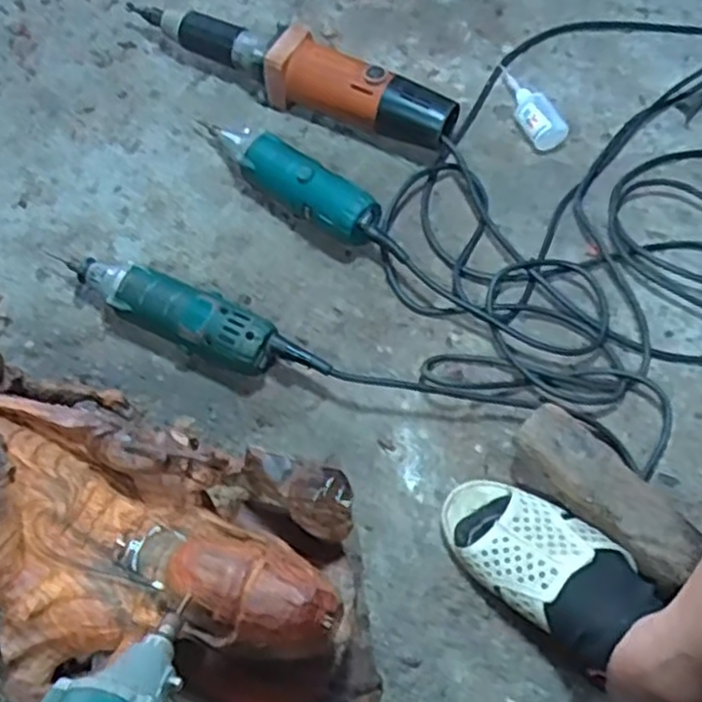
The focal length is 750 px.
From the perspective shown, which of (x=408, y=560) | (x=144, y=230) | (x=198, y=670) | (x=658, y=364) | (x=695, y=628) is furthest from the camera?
(x=144, y=230)

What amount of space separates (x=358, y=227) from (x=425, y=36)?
325 mm

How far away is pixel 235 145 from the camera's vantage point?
76.1 centimetres

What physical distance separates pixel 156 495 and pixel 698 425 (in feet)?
1.505

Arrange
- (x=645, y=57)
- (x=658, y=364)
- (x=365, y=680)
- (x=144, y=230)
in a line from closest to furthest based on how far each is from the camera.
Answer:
(x=365, y=680) → (x=658, y=364) → (x=144, y=230) → (x=645, y=57)

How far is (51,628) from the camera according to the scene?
0.451 m

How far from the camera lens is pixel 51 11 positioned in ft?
2.960

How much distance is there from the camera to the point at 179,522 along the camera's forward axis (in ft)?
1.579

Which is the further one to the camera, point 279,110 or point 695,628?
point 279,110

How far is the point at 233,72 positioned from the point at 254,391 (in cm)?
39.2

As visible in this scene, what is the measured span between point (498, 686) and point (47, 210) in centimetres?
61.0

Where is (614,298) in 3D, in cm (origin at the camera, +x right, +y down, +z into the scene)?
(24.9, -4.9, 70.9)

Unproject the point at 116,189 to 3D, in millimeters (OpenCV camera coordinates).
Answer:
(-242, -167, 774)

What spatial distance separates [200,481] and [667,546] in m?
0.342

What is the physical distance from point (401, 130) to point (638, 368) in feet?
1.072

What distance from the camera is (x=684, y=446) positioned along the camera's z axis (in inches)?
25.21

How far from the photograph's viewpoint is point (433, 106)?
2.454ft

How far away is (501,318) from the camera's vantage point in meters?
0.697

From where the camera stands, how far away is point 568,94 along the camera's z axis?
826 millimetres

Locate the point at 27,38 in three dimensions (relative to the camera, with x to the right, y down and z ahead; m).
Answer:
(-0.380, -0.368, 0.882)

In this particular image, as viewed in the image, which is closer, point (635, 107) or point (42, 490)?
point (42, 490)

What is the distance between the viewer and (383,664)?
0.567 metres
